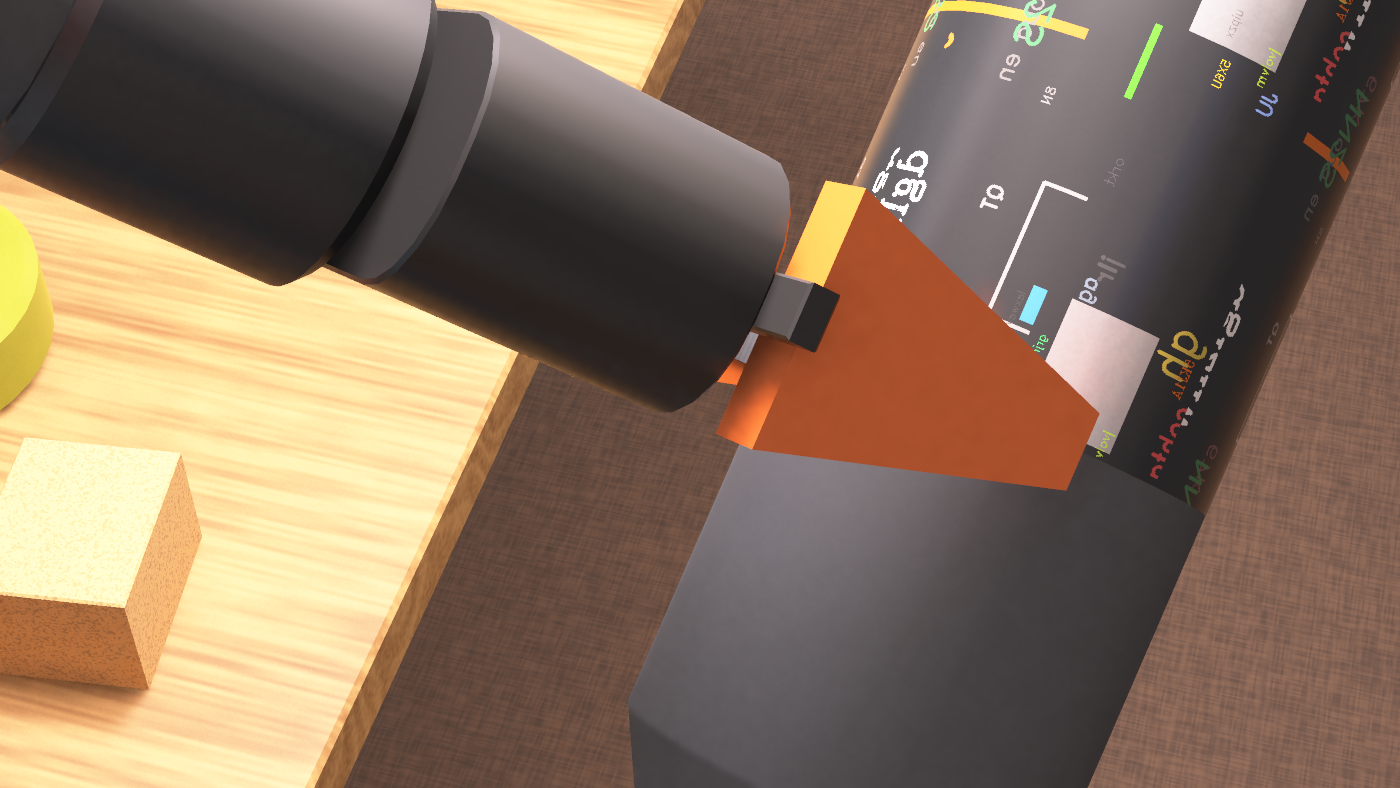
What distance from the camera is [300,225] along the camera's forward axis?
378mm

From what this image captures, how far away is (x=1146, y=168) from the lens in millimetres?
423

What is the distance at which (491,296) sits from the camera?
36.7 cm

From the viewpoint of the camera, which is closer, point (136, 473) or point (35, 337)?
point (136, 473)

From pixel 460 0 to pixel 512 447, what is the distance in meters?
0.908

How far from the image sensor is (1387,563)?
179.3cm

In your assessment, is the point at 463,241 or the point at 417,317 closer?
the point at 463,241

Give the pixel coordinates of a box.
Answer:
(92, 560)

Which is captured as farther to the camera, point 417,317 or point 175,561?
point 417,317

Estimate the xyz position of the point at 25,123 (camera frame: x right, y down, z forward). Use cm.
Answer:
(-10.2, -4.1, 36.2)

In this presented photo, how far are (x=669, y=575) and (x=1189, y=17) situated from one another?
1384 millimetres

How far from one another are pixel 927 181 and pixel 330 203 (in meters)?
0.117

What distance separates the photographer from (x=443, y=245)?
35.9 cm

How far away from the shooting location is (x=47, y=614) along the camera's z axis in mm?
734

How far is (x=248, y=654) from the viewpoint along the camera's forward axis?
768 millimetres

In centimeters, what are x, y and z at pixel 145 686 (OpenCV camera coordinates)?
(-17.6, 9.3, 75.7)

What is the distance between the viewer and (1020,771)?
0.430 metres

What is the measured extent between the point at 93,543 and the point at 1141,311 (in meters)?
0.419
